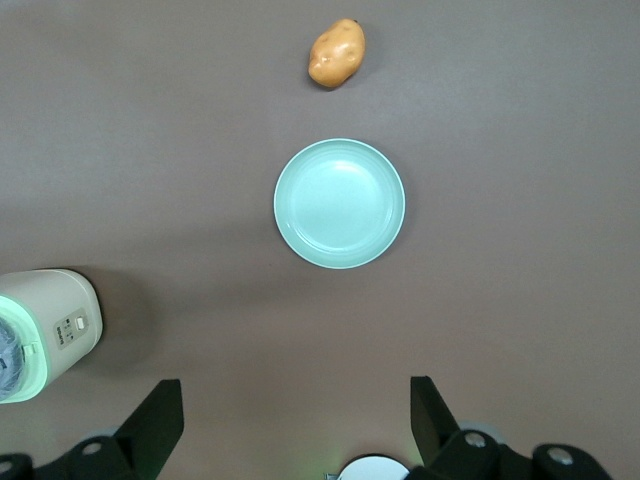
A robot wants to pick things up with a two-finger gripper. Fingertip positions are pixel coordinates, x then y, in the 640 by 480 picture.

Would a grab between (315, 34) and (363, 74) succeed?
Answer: Yes

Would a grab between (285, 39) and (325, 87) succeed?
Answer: No

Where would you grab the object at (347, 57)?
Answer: [[318, 32], [356, 81]]

